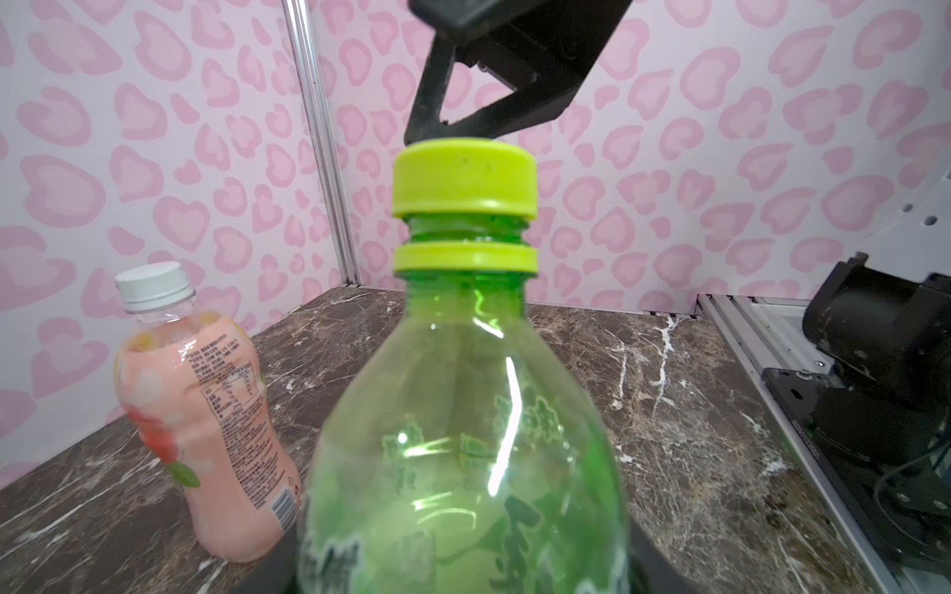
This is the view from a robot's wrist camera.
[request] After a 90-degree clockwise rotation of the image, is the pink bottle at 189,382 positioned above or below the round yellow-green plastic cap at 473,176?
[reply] Above.
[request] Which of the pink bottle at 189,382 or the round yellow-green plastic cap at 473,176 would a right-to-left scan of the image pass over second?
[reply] The pink bottle.
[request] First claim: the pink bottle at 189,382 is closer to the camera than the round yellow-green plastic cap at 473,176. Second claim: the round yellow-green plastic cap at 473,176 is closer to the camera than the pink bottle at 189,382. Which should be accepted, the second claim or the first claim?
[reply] The second claim.
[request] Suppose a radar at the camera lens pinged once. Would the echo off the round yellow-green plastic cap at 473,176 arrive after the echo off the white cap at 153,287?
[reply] No.
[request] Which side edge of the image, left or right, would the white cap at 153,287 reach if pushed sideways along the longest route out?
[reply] Right.
